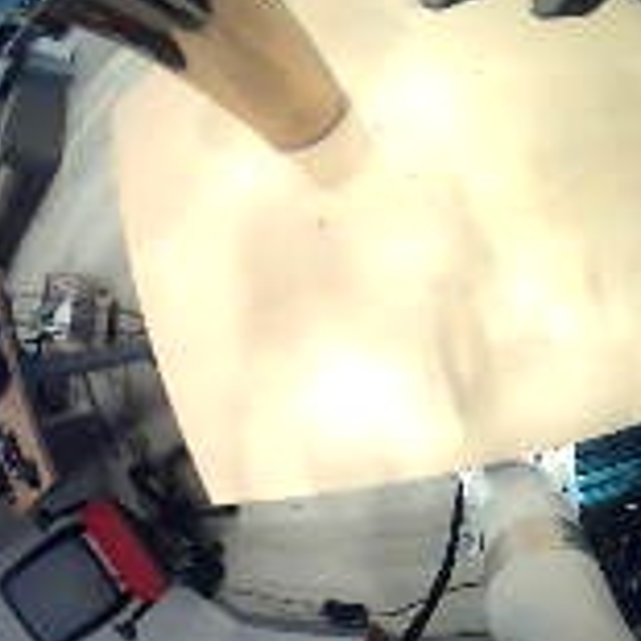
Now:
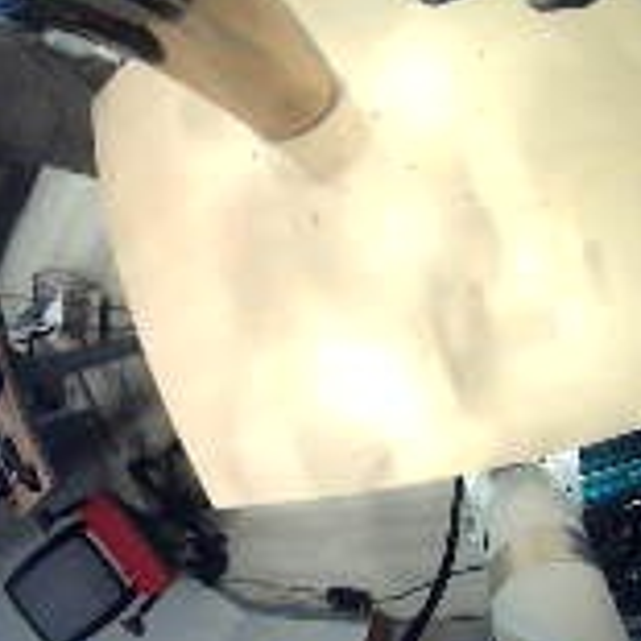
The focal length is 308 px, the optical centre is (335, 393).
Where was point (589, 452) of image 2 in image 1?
[586, 452]
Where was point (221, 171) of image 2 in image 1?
[234, 178]
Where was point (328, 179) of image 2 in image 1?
[334, 187]
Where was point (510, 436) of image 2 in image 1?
[507, 434]
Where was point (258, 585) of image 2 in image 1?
[254, 596]
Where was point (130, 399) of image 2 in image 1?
[133, 404]
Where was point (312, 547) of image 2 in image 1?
[310, 559]
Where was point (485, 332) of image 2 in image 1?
[482, 333]
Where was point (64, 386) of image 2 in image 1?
[69, 387]
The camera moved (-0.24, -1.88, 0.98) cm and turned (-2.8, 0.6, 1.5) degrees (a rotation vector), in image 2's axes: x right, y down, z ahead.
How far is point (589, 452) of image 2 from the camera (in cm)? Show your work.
Match in image 1: (586, 452)
Lens distortion: too large to triangulate
Depth by eye ≈ 30.6 cm
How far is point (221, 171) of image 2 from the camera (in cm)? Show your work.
Match in image 1: (234, 178)
Lens distortion: too large to triangulate
Depth by eye ≈ 28.8 cm
